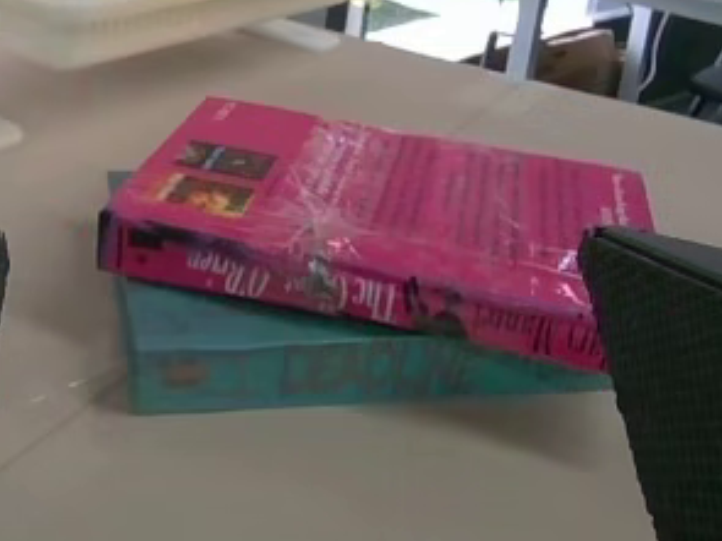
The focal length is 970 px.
<question>in the picture how much farther away the spot at column 130, row 18 is than the spot at column 351, row 380
(in centimetres)</question>
<answer>17.0 centimeters.</answer>
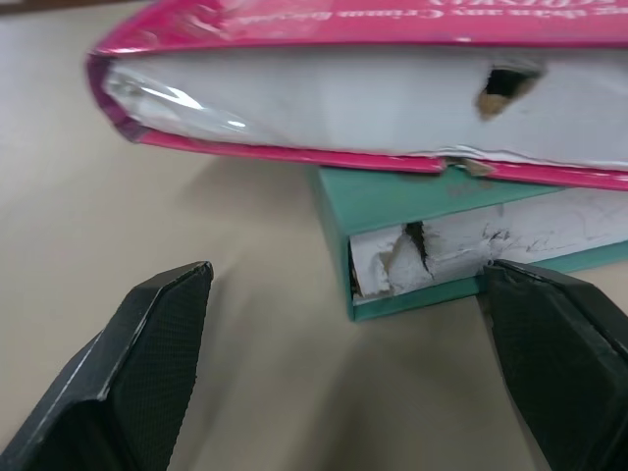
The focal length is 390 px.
<question>in the picture how much farther away the spot at column 122, row 102 is than the spot at column 157, row 320
(in centimetres)</question>
<answer>2.8 centimeters.</answer>
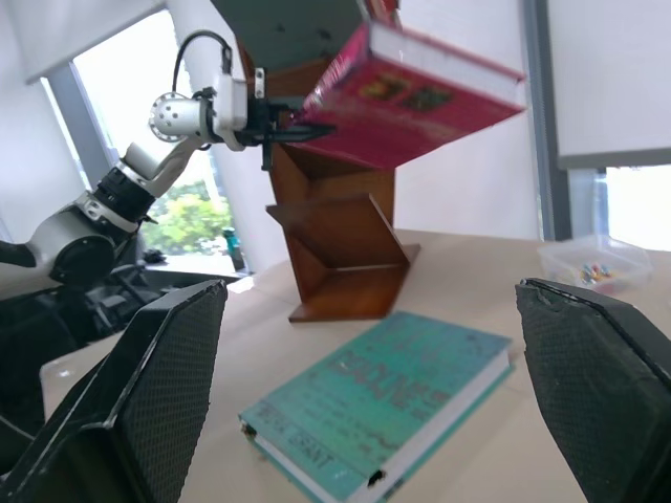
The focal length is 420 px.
<question>in the picture how much farther away the spot at column 542, row 52 is than the spot at column 553, row 305
(in centimetres)</question>
<answer>74.1 centimeters.</answer>
